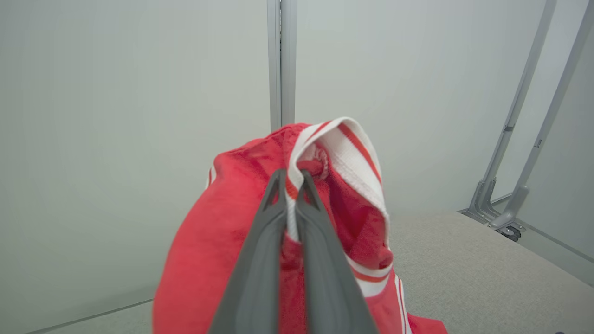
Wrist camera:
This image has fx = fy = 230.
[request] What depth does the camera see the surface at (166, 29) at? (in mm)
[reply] 345
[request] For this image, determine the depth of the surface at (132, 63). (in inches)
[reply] 13.5
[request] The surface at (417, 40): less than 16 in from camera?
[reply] no
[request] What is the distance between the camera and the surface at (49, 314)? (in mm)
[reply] 407
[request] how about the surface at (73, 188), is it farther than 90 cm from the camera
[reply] no
